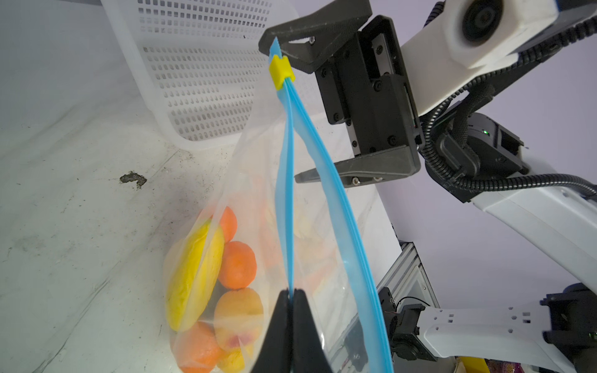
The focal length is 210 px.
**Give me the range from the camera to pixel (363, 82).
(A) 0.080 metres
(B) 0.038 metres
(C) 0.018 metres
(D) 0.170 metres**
D

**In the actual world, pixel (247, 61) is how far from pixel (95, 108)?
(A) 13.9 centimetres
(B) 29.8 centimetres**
B

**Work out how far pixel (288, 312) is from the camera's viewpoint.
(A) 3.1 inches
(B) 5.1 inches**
A

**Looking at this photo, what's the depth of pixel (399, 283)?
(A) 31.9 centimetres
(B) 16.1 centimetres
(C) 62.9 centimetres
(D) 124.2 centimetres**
C

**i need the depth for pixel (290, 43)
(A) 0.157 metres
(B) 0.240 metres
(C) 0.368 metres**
A

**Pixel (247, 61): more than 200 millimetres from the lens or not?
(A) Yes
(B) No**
A

